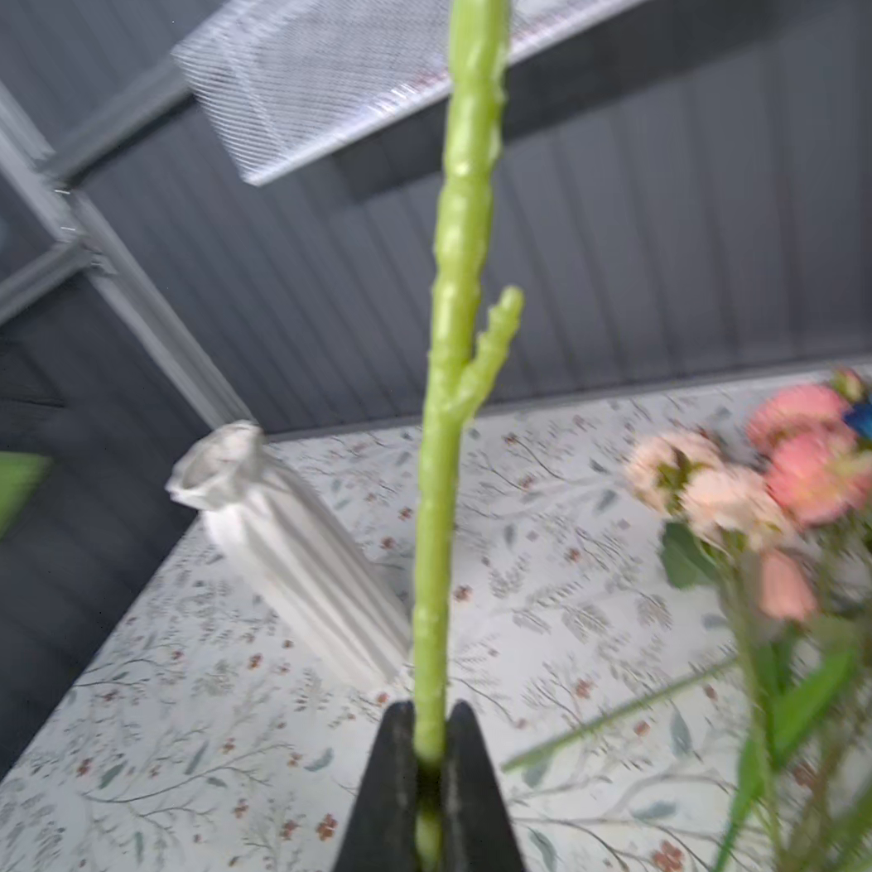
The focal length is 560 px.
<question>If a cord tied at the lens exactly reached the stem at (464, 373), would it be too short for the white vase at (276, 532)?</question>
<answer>yes</answer>
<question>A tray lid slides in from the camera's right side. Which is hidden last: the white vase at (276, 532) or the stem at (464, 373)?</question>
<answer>the white vase</answer>
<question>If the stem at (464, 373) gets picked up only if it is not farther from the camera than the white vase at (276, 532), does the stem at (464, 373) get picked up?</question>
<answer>yes</answer>
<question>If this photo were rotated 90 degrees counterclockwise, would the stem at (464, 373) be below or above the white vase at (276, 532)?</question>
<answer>above</answer>
